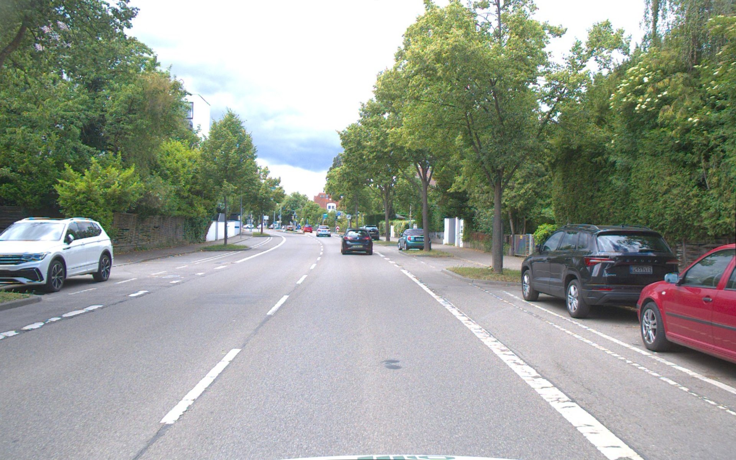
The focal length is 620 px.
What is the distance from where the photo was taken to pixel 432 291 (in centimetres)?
1530

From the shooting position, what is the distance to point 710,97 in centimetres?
1442

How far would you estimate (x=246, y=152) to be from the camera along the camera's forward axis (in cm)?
3976

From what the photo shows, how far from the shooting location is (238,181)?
129 ft

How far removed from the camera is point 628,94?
51.3 feet

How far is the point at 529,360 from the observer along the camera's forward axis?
7.35 metres

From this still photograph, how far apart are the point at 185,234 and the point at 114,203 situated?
606 inches

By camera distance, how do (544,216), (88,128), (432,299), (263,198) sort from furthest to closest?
(263,198) → (544,216) → (88,128) → (432,299)

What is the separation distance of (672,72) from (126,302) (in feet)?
45.2

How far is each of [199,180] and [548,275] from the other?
32.3 meters

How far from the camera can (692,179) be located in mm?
13997

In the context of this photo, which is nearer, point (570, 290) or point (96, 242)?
point (570, 290)

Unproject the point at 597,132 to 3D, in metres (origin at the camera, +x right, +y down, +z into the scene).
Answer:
(6.79, -2.72, 18.78)

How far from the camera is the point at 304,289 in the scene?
15.2m

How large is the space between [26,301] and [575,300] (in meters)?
10.3

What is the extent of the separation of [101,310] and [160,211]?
71.7ft

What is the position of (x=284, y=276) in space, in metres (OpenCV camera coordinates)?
(-2.75, 1.47, 19.00)

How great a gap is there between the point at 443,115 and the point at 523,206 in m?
13.2

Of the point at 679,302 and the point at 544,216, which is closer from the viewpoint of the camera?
the point at 679,302

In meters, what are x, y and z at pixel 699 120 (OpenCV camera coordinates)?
(7.12, -2.19, 13.53)

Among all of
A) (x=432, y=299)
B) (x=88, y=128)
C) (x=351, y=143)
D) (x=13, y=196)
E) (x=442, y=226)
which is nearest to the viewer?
(x=432, y=299)

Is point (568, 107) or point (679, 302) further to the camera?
point (568, 107)

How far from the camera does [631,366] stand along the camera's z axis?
7.06 meters
